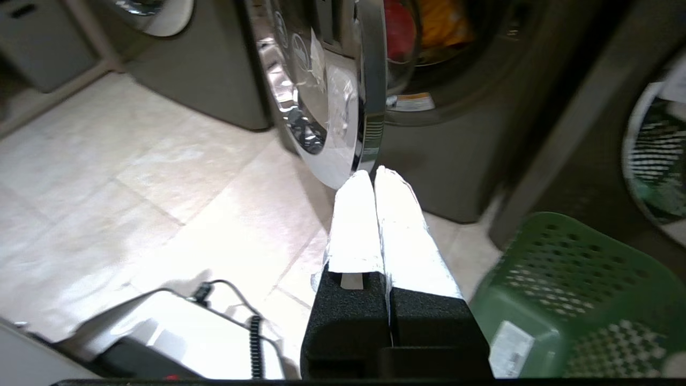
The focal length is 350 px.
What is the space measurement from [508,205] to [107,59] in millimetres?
1563

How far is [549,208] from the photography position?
2.369ft

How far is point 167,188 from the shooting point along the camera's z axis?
1092 millimetres

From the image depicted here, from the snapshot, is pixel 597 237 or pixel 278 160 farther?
pixel 278 160

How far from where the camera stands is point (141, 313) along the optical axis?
1.985 ft

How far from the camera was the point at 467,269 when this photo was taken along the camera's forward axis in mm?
901

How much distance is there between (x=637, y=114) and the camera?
1.623ft

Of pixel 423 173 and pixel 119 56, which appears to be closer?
pixel 423 173

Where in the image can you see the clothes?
[400,27]

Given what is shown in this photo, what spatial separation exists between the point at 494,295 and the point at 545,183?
328 mm

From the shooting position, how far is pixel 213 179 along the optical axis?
3.617 ft

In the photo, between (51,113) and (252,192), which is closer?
(252,192)

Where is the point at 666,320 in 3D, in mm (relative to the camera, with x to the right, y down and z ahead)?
(524, 209, 550)

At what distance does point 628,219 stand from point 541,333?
0.355 meters

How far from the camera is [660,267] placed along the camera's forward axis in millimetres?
561

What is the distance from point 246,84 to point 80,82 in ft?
2.740

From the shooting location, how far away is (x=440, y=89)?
2.332 ft

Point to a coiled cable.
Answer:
[256,350]

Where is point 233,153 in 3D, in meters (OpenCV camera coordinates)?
(-0.369, -0.129, 1.163)
